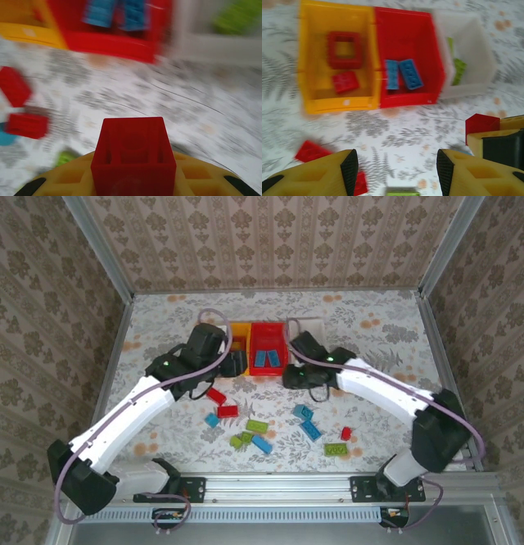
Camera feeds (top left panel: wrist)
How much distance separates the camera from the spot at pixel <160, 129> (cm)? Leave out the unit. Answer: 7.8
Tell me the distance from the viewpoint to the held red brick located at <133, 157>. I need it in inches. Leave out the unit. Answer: 2.8
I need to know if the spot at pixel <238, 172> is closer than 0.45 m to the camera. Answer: yes
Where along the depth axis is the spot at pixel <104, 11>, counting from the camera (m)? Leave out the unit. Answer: 0.200
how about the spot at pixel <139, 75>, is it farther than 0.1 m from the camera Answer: yes
